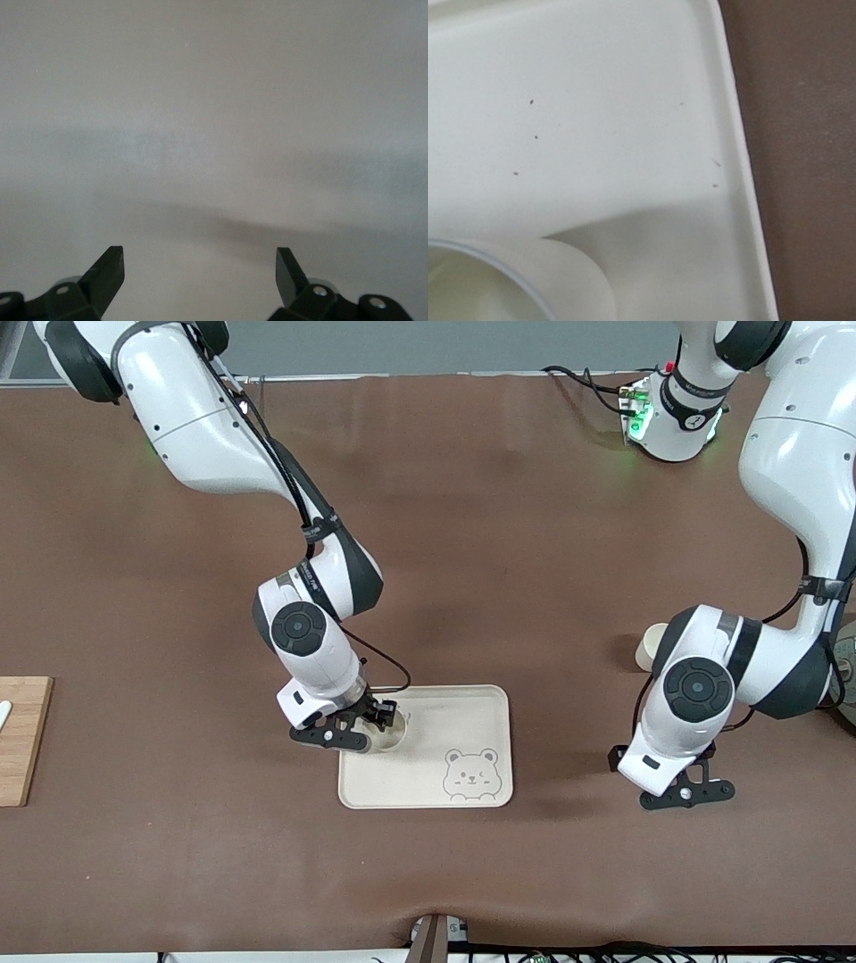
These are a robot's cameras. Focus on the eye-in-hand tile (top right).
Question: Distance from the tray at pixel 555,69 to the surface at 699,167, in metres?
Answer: Approximately 0.068 m

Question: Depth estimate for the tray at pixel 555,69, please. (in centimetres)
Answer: Approximately 19.6 cm

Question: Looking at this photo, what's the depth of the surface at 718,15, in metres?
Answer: Approximately 0.179 m

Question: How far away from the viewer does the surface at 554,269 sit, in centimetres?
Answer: Approximately 15.0 cm

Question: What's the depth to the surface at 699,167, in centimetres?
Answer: Approximately 18.5 cm

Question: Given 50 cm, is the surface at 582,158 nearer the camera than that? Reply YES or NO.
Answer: YES

